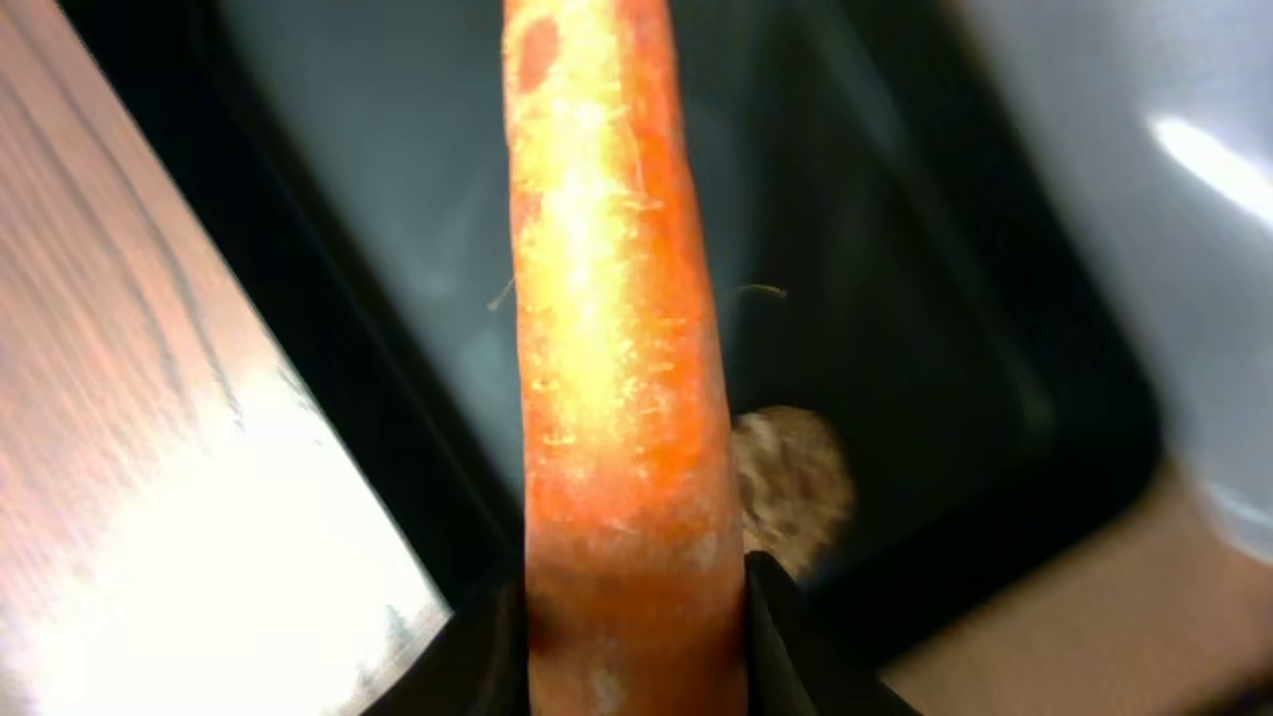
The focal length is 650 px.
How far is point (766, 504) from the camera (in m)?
0.184
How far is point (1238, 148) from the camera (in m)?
0.209
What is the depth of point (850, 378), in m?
0.205
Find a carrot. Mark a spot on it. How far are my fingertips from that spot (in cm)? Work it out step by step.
Where the fingertips would meet: pixel (635, 587), depth ≈ 9.5 cm
Carrot: pixel (633, 543), depth ≈ 7.6 cm
Forward = object depth − fingertip depth = 7.6 − 9.5 = -1.9 cm
Right of the fingertips ≈ 0.0 cm
Down from the fingertips ≈ -1.2 cm
Distance = √(forward² + right² + down²) = √((-1.9)² + 0.0² + (-1.2)²) = 2.2 cm
